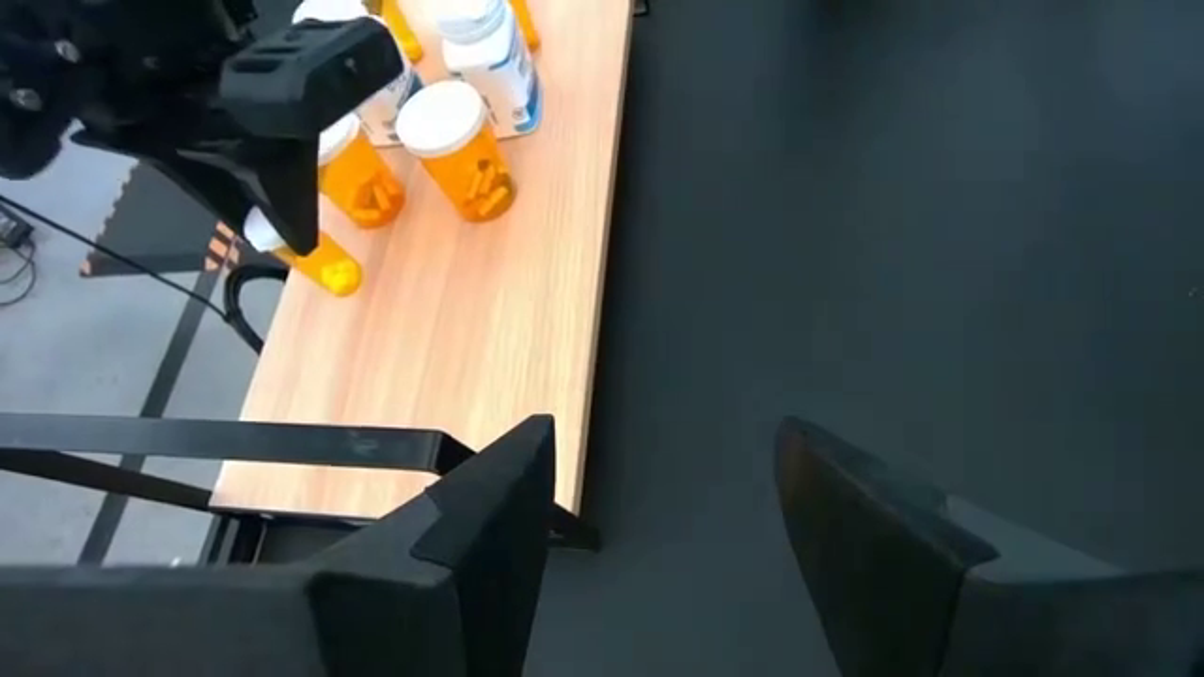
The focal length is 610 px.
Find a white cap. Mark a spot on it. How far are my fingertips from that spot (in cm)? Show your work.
Where the fingertips would meet: pixel (663, 451), depth ~ 11.0 cm
White cap: pixel (441, 115), depth ~ 30.3 cm
Ahead = object depth - fingertip depth = 30.3 - 11.0 = 19.3 cm
Right of the fingertips ~ -9.3 cm
Down from the fingertips ~ -13.3 cm
Total distance = sqrt(ahead**2 + right**2 + down**2) = sqrt(19.3**2 + (-9.3)**2 + (-13.3)**2) = 25.2 cm
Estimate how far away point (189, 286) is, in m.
1.647
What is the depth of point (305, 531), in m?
0.344
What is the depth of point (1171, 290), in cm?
30.0
